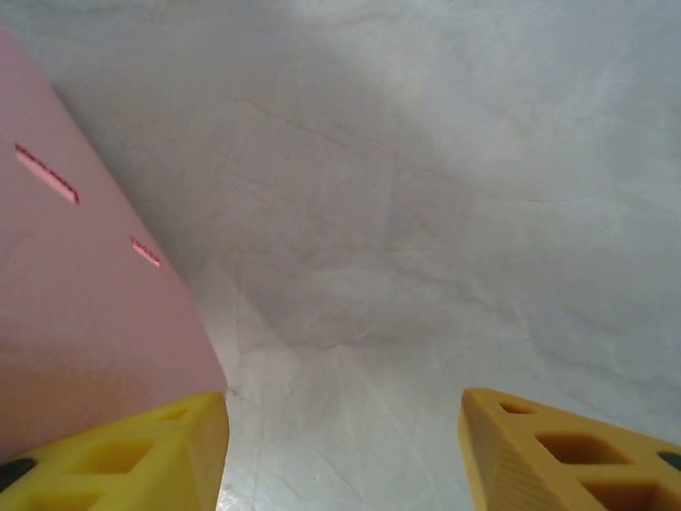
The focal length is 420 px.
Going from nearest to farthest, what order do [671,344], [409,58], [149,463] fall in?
[149,463]
[671,344]
[409,58]

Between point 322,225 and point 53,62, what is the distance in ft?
0.564

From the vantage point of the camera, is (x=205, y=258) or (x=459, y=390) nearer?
(x=459, y=390)

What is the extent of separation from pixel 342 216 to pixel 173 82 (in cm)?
10.8

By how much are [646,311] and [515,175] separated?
6.7 centimetres

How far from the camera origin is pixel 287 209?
17.7cm

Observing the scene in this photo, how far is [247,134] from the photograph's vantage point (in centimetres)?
18.7

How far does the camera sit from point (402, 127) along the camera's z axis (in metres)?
0.174

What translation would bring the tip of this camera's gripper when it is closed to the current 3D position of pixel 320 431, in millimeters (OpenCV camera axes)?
(-7, 32, 67)

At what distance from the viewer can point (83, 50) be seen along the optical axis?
0.699 ft

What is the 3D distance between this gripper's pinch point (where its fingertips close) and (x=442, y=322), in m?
0.077

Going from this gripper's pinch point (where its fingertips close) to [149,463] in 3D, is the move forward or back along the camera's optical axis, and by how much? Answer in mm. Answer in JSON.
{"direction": "back", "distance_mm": 30}

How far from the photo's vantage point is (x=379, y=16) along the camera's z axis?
0.608ft

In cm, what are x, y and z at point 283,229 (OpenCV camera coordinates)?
(-2.2, -1.2, 17.6)

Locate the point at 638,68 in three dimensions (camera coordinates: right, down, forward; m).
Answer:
(0.118, -0.073, 0.161)

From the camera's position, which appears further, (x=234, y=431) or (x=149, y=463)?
(x=234, y=431)

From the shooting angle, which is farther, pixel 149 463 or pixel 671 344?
pixel 671 344

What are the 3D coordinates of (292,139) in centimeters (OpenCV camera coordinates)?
(-1.9, -5.1, 18.3)

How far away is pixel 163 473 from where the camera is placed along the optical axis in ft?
0.204

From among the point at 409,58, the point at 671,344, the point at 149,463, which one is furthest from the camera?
the point at 409,58

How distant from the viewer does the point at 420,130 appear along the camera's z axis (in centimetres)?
17.3

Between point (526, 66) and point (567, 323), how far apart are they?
0.340ft

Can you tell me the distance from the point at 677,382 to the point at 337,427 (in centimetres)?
11.9

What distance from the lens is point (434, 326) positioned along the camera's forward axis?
0.158 metres

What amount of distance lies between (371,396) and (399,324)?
29mm

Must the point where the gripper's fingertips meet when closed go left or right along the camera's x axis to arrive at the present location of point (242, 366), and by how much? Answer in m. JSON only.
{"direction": "left", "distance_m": 0.039}

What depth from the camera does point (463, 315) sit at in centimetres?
15.7
